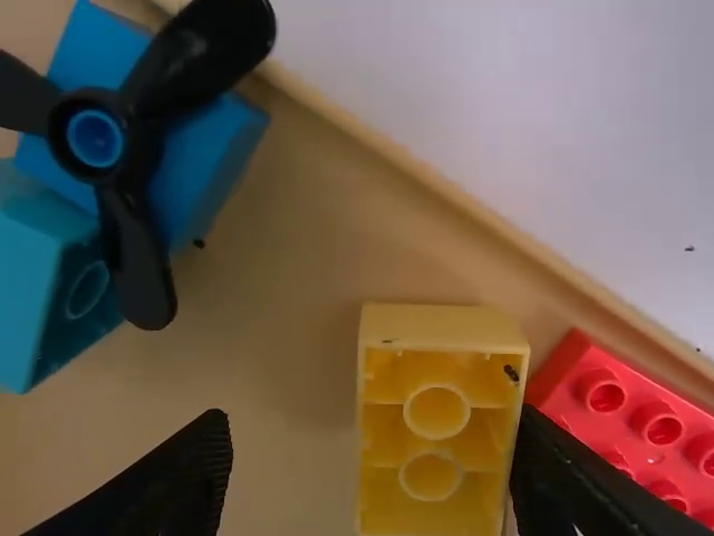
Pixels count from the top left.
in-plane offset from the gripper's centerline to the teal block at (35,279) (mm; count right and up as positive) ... [-57, 39]
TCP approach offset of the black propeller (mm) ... 6
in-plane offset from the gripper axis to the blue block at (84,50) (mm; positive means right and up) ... [-48, 74]
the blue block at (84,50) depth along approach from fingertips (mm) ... 12
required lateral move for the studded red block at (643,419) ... right
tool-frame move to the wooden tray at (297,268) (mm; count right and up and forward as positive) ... [-17, 28, 23]
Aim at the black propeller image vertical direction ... up
